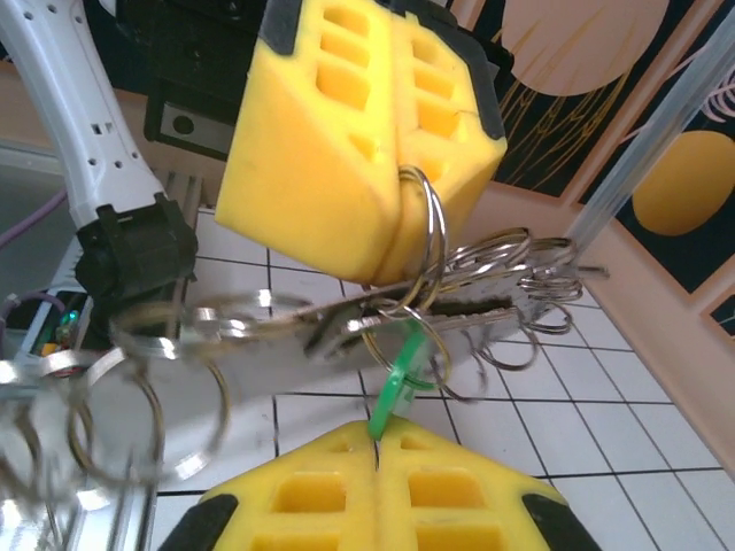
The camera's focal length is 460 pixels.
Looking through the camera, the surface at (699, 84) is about 722 mm away.
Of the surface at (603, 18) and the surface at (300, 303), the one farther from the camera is the surface at (603, 18).
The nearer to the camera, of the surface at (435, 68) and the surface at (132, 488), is the surface at (435, 68).
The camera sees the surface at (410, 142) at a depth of 76 mm.
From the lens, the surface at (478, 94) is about 96 mm away.
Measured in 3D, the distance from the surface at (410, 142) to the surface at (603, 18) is 759 mm.
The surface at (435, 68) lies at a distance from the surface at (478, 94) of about 11 mm.
